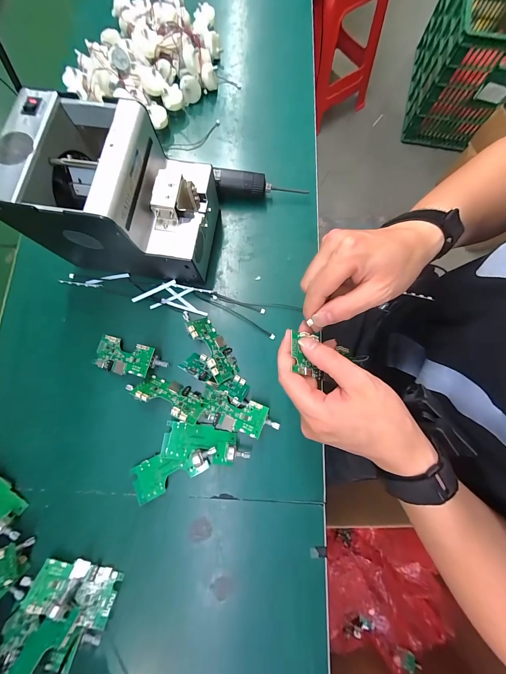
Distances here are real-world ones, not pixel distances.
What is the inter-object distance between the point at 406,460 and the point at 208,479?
8.40 inches

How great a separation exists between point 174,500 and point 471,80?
1582 mm

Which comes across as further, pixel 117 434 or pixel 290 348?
pixel 117 434

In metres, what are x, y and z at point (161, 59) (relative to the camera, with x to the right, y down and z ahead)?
(-0.145, -0.441, 0.354)

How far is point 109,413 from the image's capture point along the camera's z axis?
337mm

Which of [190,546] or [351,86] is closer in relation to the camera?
[190,546]

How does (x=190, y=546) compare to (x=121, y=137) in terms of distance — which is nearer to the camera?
(x=121, y=137)

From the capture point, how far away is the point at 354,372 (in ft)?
0.71

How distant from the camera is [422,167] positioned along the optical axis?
3.816 ft

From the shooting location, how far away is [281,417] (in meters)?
0.34

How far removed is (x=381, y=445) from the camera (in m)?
0.21

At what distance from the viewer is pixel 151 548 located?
301 millimetres

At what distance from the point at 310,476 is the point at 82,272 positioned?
40.1cm

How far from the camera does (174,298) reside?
338 millimetres

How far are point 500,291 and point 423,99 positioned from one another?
135.3 cm

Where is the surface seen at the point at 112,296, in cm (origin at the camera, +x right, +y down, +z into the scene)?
(-19.4, -5.8, 33.7)

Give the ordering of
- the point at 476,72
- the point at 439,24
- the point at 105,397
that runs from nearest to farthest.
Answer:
1. the point at 105,397
2. the point at 476,72
3. the point at 439,24

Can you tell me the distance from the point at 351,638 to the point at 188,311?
1.10 m

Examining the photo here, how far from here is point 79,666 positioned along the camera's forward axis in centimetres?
27.7

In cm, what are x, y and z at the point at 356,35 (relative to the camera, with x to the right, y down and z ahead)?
(46.4, -135.0, 100.4)

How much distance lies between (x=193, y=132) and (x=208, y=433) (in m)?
0.45

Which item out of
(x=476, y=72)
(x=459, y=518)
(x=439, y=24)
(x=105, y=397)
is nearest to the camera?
(x=459, y=518)

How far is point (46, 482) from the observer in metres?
0.31
